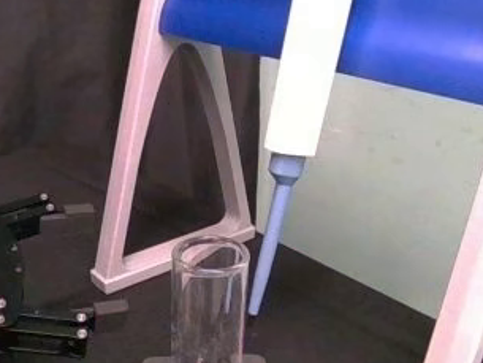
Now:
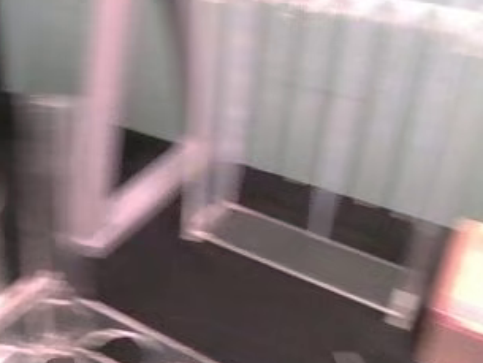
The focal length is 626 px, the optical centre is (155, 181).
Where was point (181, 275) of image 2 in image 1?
out of view
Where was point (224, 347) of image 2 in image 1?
out of view
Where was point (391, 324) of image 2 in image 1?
out of view
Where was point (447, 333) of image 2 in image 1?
out of view
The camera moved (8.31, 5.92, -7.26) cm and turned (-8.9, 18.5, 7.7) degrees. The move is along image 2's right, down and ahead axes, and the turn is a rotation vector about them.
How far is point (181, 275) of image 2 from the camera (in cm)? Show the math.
Same point in image 1: out of view, so can't triangulate
Depth ≈ 41.4 cm
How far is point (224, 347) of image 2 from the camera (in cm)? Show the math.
Same point in image 1: out of view, so can't triangulate
Depth ≈ 36.3 cm
